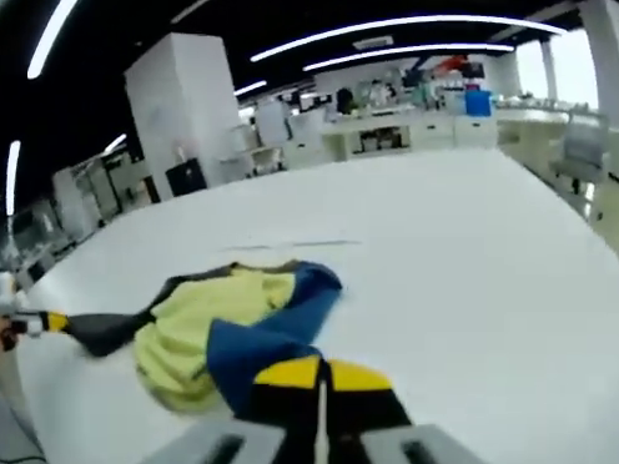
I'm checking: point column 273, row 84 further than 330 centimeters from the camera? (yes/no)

Yes.

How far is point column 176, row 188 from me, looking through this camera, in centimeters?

267.3 centimeters.

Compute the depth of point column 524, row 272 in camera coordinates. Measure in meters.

0.250 meters.

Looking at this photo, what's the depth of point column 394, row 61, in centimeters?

463.4 centimeters.

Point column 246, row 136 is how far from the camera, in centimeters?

270.3 centimeters.

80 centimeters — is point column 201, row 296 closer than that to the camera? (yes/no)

Yes.

